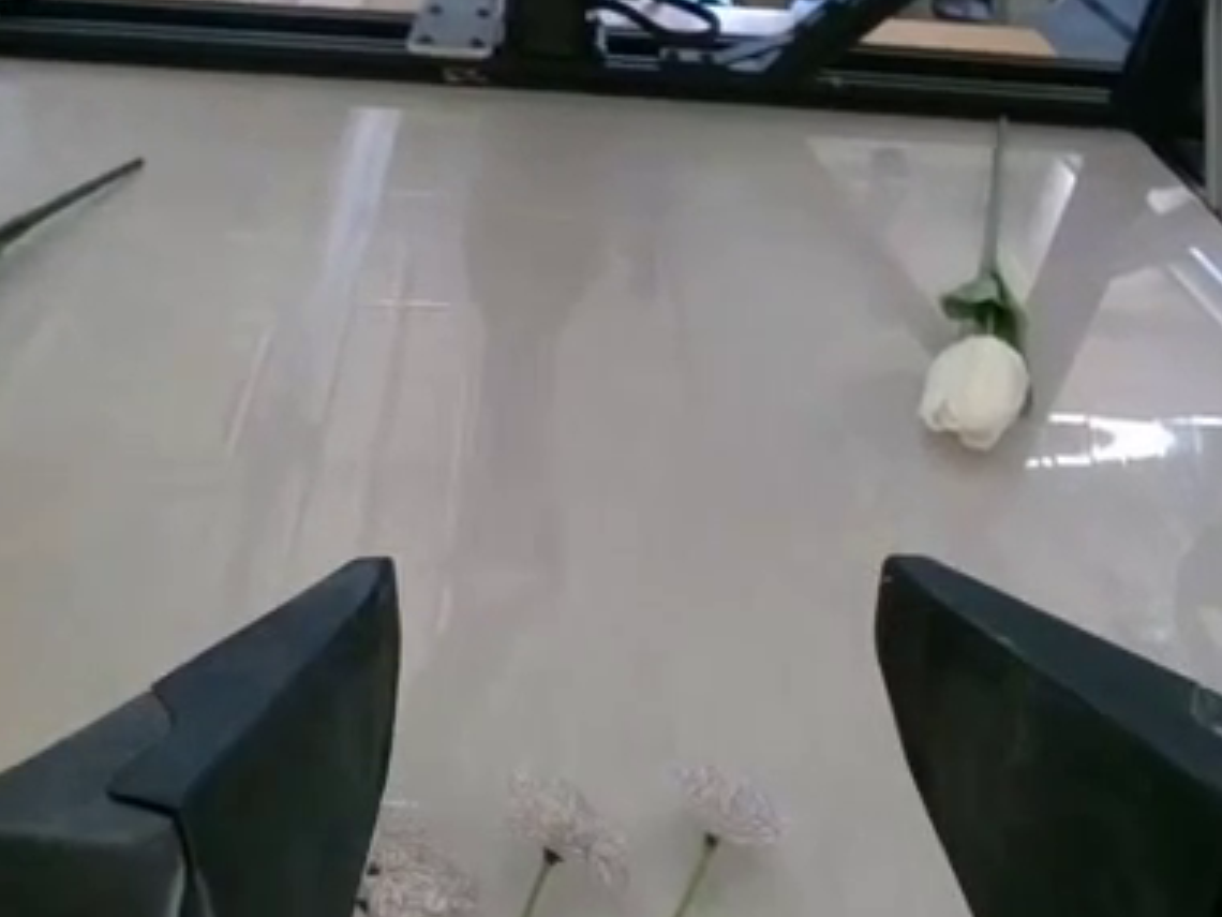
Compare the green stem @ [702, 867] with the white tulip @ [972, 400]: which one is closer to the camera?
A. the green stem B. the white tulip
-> A
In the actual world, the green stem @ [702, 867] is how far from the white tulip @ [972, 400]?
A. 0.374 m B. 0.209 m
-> B
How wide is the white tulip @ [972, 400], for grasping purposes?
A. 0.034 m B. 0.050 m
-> A
